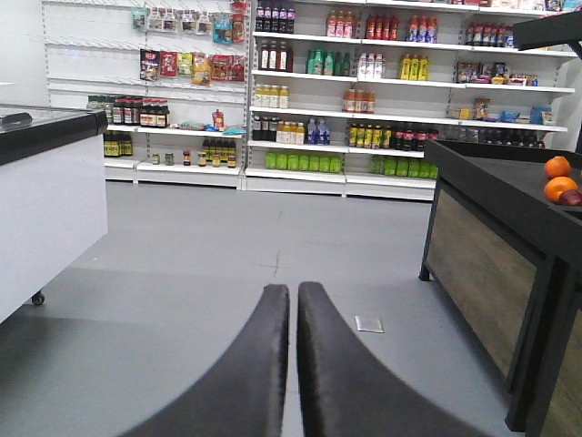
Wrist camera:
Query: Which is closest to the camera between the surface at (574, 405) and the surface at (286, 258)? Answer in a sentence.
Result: In the comparison between the surface at (574, 405) and the surface at (286, 258), the closer to the camera is the surface at (574, 405).
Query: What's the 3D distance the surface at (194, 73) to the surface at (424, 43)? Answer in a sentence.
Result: A straight line from the surface at (194, 73) to the surface at (424, 43) would be 2.0 meters long.
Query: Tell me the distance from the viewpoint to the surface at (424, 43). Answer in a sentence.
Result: The surface at (424, 43) has a depth from the camera of 3.7 meters.
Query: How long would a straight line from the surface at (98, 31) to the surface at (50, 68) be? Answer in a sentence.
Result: The estimated distance from the surface at (50, 68) to the surface at (98, 31) is 0.6 meters.
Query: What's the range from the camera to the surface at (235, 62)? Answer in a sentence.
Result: The distance from the camera to the surface at (235, 62) is 4.0 meters.
